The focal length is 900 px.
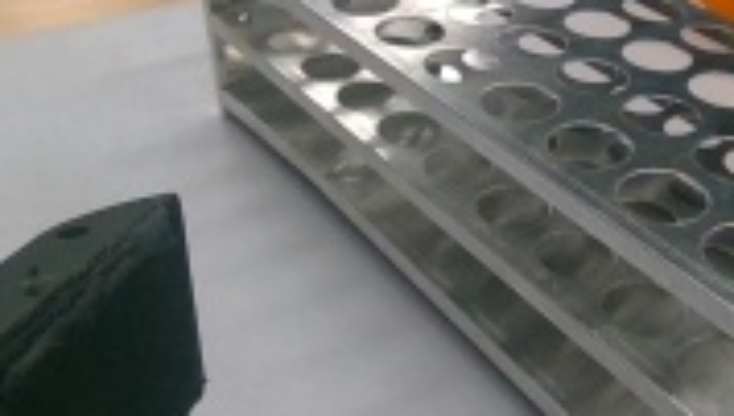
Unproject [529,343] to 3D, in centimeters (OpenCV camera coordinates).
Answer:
(4.2, 3.5, 22.7)

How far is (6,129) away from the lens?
35.3cm

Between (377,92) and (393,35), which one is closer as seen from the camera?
(393,35)

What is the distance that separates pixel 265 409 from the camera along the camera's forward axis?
0.772ft

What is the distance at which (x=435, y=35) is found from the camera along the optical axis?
23.9 centimetres

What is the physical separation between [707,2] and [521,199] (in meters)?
0.239

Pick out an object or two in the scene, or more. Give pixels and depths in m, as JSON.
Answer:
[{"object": "aluminium rack", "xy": [595, 212], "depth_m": 0.173}]

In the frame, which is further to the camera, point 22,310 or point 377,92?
point 377,92

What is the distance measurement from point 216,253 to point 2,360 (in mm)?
220

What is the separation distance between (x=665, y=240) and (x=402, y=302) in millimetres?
114

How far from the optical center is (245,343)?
10.04 inches

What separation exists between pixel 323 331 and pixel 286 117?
0.306 feet

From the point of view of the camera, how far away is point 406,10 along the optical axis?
0.252 meters

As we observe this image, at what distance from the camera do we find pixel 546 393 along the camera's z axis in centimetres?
21.6

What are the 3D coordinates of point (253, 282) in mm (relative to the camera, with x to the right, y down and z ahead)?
(-32, 22, 277)

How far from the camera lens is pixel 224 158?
332 mm

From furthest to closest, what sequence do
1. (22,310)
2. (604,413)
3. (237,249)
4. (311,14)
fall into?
(237,249) > (311,14) > (604,413) > (22,310)

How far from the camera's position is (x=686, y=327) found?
0.600ft
